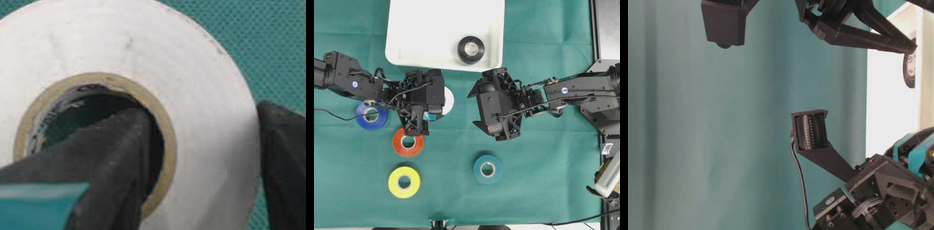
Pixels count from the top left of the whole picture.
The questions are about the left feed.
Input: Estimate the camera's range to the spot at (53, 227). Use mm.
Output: Approx. 85 millimeters.
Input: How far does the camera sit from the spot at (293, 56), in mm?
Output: Approx. 172 millimeters.
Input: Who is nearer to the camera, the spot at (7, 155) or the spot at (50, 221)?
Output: The spot at (50, 221).
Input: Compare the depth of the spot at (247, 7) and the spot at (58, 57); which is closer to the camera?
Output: The spot at (58, 57).
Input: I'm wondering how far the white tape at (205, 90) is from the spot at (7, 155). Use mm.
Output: Approx. 45 millimeters.
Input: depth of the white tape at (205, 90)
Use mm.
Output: Approx. 150 millimeters.
